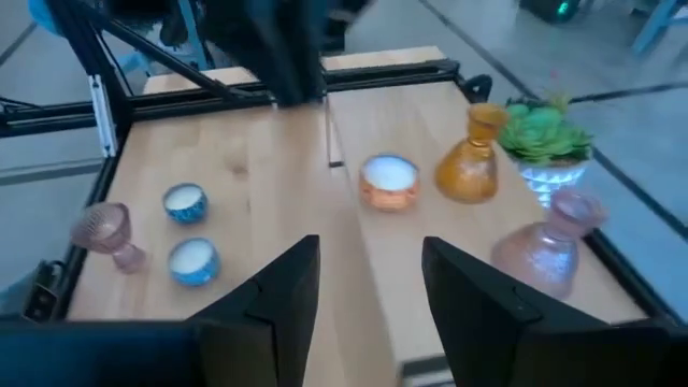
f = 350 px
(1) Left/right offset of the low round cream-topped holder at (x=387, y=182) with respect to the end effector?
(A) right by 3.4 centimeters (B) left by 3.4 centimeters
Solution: A
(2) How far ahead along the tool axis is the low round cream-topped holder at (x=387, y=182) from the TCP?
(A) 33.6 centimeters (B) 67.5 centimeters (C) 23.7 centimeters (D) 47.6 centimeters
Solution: C
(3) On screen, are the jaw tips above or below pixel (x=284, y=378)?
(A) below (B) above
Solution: B
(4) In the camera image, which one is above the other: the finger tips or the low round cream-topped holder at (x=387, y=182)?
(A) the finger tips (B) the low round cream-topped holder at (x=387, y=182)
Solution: B
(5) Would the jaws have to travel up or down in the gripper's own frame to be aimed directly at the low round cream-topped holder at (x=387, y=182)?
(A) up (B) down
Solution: B
